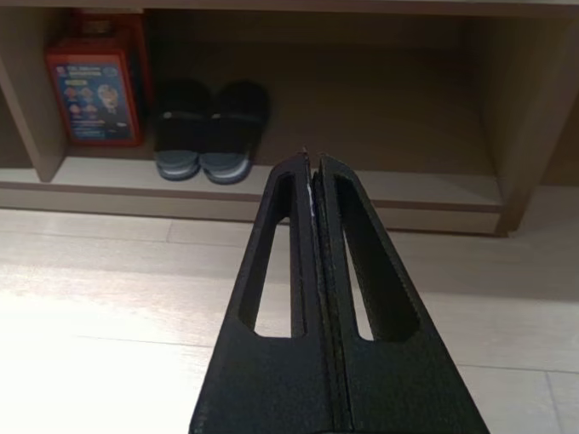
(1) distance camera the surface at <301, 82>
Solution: 46 inches
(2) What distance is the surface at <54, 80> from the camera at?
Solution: 36 inches
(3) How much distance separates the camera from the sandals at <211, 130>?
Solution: 40 inches
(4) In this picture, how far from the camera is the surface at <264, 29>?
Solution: 49 inches
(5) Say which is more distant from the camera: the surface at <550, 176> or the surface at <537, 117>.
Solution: the surface at <550, 176>
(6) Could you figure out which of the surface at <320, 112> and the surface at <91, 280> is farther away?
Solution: the surface at <320, 112>
